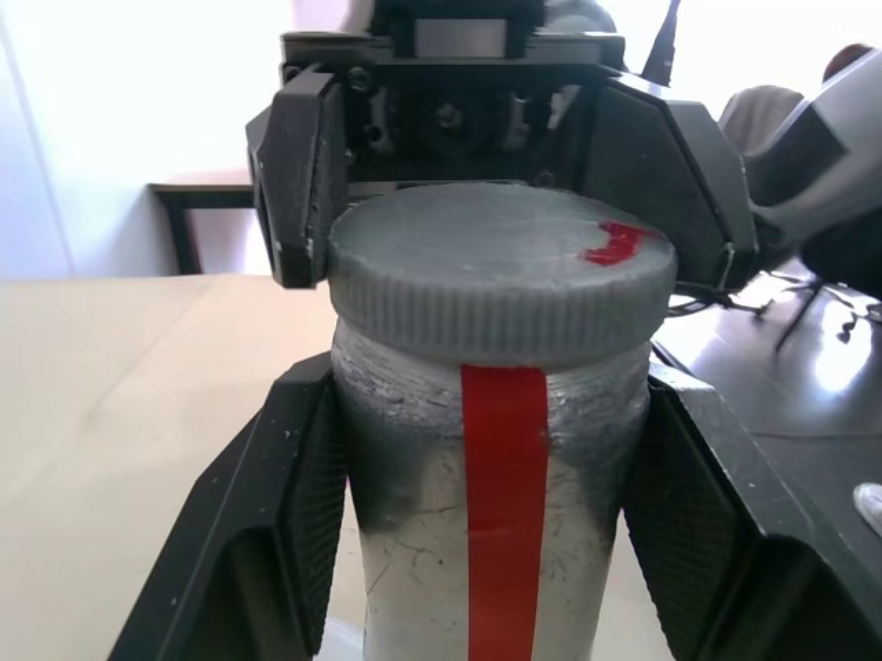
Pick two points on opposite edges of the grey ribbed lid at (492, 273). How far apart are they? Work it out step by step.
Real size: about 4.3 cm
Edges: (330, 270), (674, 278)
Size in the image = sqrt((674 - 330)^2 + (278 - 270)^2) = 344 px
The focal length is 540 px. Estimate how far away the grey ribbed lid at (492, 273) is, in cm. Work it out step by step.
Depth = focal length * real size / size in the image = 540 * 4.3 / 344 = 6.8 cm
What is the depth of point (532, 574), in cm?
7.7
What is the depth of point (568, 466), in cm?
6.9
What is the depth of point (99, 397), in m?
0.428
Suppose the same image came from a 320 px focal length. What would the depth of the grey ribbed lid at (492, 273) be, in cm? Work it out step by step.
Depth = focal length * real size / size in the image = 320 * 4.3 / 344 = 4.0 cm
